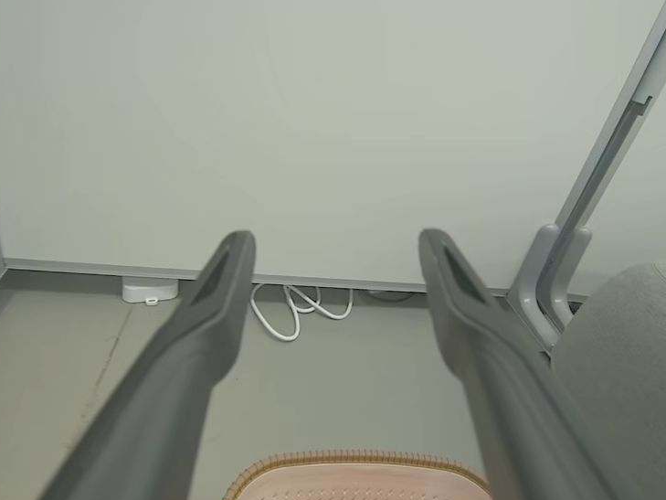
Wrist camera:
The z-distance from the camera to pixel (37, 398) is 24.6 in.
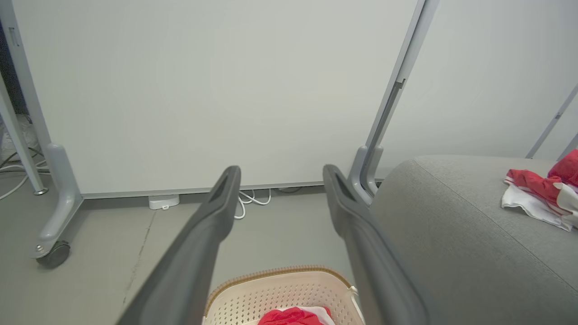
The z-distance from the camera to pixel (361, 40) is 25.3 in.
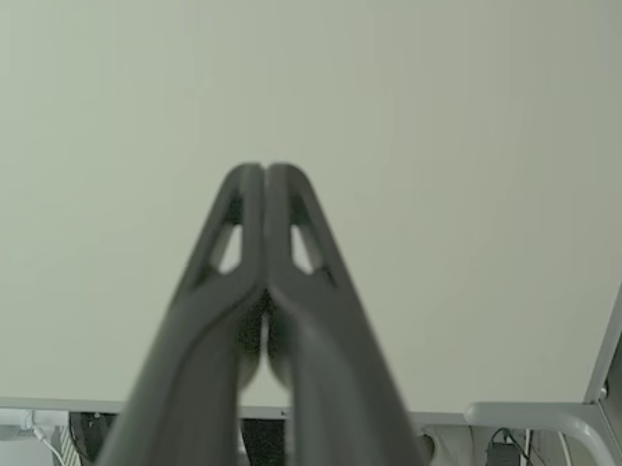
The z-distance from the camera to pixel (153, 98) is 28.8 in.
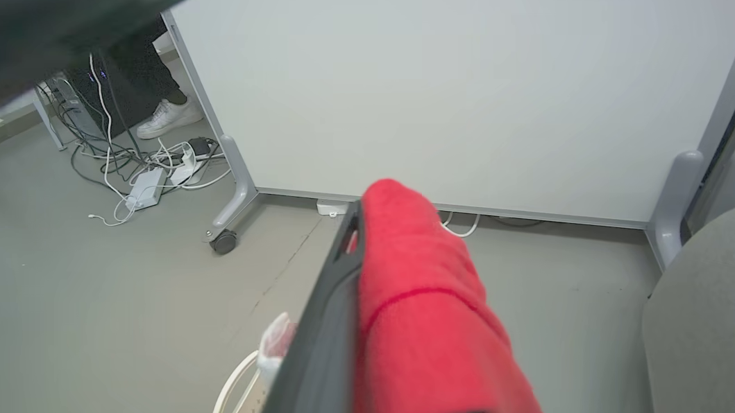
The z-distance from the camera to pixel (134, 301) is 31.5 in.
